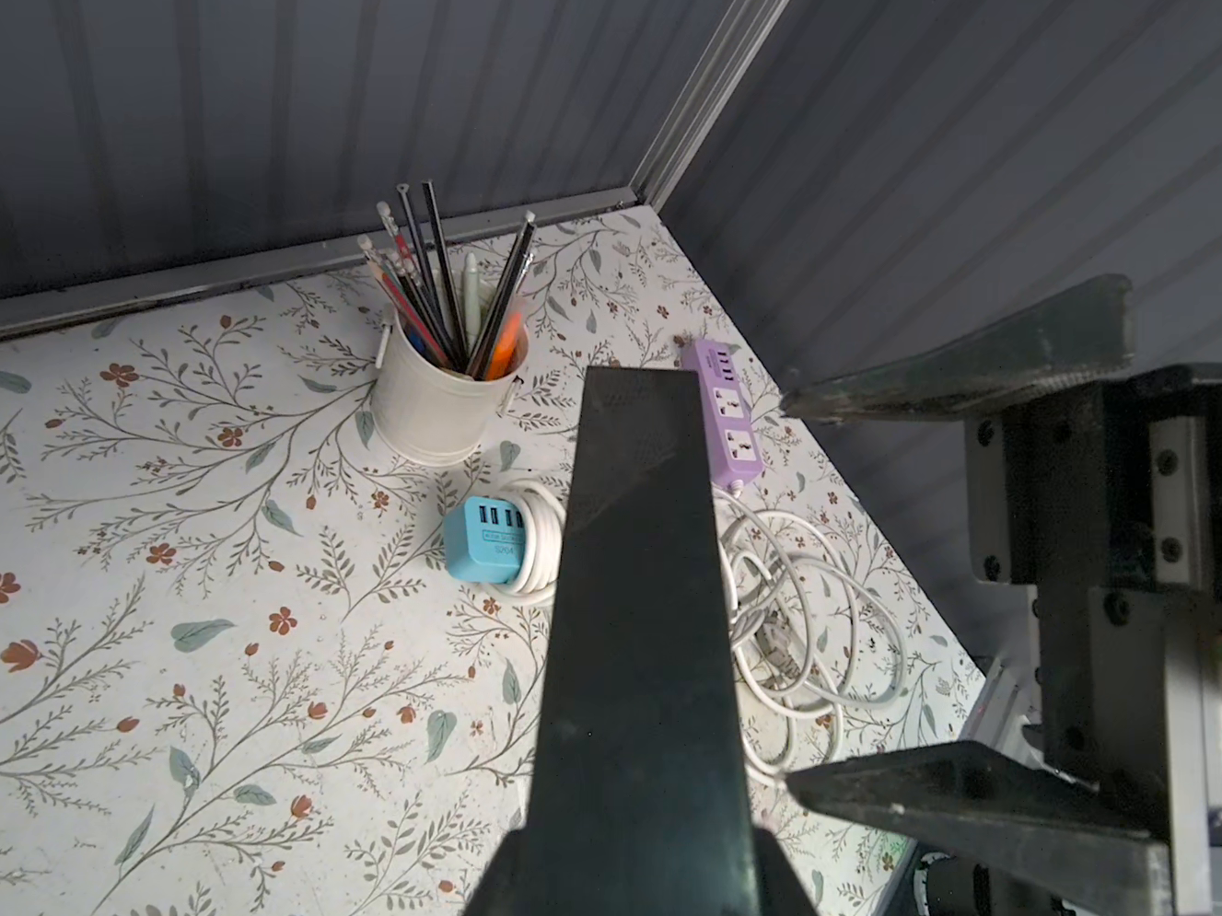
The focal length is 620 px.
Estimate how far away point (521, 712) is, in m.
0.464
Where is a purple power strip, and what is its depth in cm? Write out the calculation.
Position in the image: (730, 419)
Edges: (703, 339), (741, 482)
Size in the image = √((741 - 703)² + (482 - 339)²) = 148 px
Physical size ≈ 16.3 cm
Distance = focal length · physical size / size in the image = 620 · 16.3 / 148 = 68.3 cm
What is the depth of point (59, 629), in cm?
35.3
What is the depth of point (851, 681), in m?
0.640
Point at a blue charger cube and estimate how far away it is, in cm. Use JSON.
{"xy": [491, 541], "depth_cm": 43.3}
